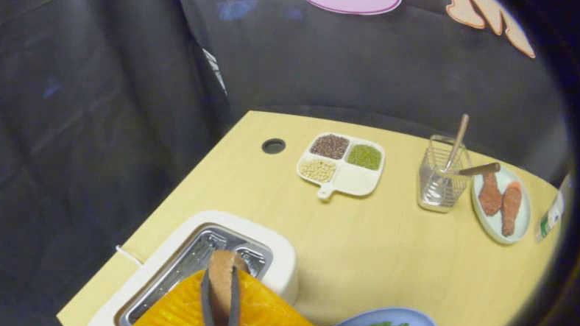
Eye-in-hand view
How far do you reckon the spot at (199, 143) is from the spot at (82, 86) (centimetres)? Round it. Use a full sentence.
The 3D distance between the spot at (199, 143) and the spot at (82, 86) comes to 43 cm.
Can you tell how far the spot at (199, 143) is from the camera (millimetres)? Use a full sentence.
The estimated depth of the spot at (199, 143) from the camera is 746 mm.
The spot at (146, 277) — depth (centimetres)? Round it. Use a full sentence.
In this image, the depth of the spot at (146, 277) is roughly 15 cm.
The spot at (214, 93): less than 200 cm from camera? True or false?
True.
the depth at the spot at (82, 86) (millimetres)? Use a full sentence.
In camera coordinates, the spot at (82, 86) has a depth of 370 mm.
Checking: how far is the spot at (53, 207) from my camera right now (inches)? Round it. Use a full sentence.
The distance between the lens and the spot at (53, 207) is 14 in.
